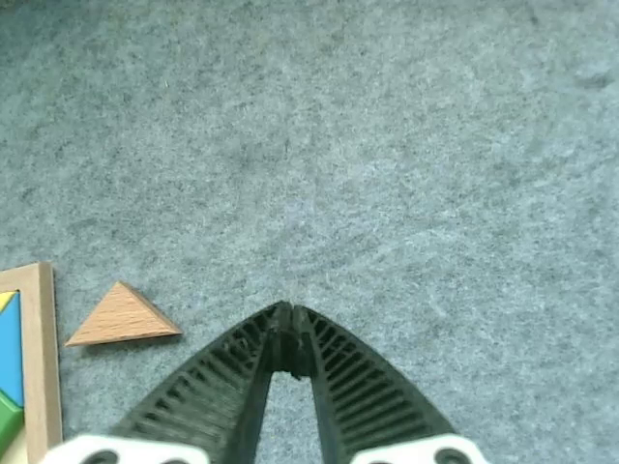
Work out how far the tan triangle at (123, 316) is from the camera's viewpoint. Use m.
0.179 m.

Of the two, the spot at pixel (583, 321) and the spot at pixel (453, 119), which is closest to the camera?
The spot at pixel (583, 321).

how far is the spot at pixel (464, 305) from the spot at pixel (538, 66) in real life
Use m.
0.110 m.

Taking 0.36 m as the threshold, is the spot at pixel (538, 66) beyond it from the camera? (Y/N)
N.

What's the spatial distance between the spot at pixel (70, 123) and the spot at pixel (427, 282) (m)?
0.189 m.

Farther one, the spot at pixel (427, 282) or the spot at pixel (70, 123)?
The spot at pixel (70, 123).

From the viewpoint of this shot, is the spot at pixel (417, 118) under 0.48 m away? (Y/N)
Y.

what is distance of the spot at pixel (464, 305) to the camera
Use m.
0.172 m.

